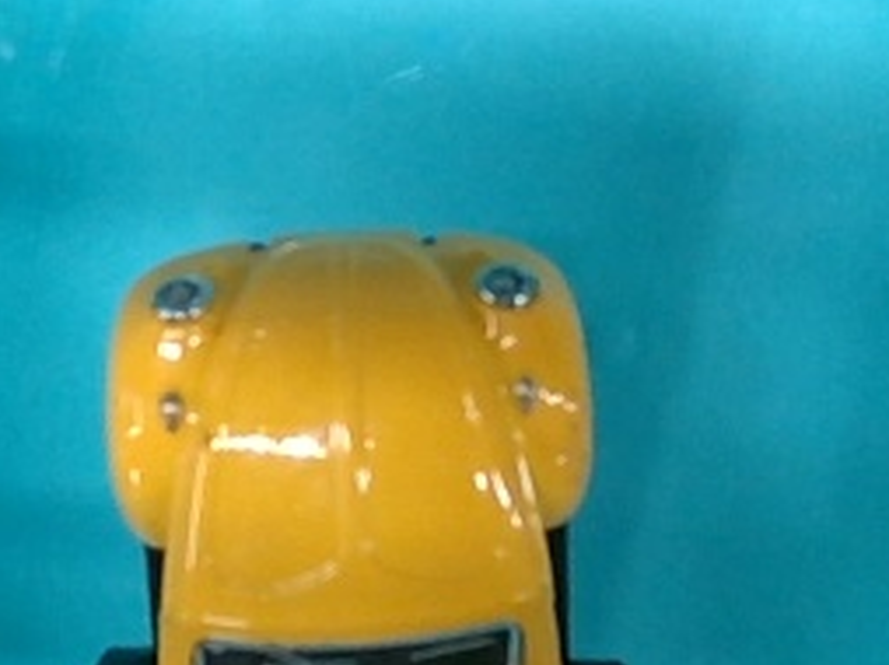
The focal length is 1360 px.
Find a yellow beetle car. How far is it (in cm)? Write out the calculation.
Pixel: (348, 411)
Opposite edges: (159, 663), (561, 663)
Span in pixels = 561 − 159 = 402 px
Actual span ≈ 3.8 cm
Depth = focal length × actual span ÷ span in pixels = 1360 × 3.8 ÷ 402 = 12.9 cm
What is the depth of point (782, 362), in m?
0.234
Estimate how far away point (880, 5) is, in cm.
22.1
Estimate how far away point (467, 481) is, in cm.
13.0
